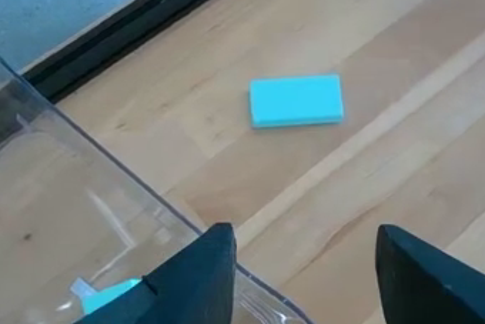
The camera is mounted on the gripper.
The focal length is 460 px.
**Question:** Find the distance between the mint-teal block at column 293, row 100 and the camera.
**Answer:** 313 millimetres

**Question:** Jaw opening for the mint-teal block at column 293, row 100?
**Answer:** 33 millimetres

